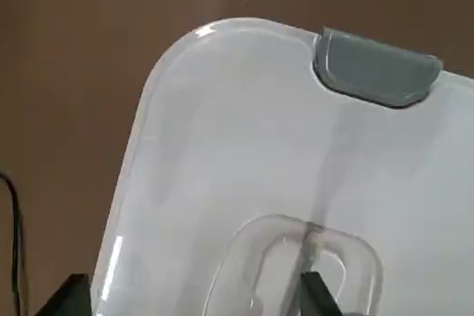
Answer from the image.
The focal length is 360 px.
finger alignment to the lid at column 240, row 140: right 0.02m and up 0.05m
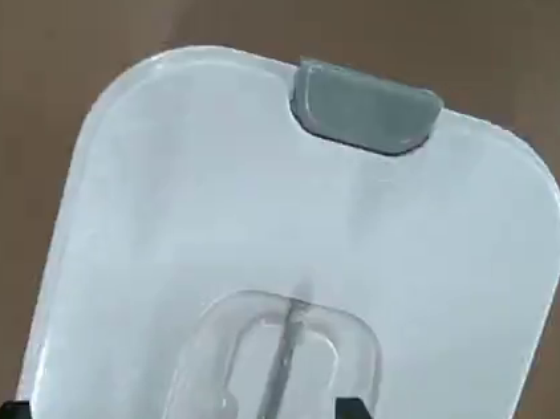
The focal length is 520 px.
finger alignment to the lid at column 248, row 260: right 0.02m and up 0.03m
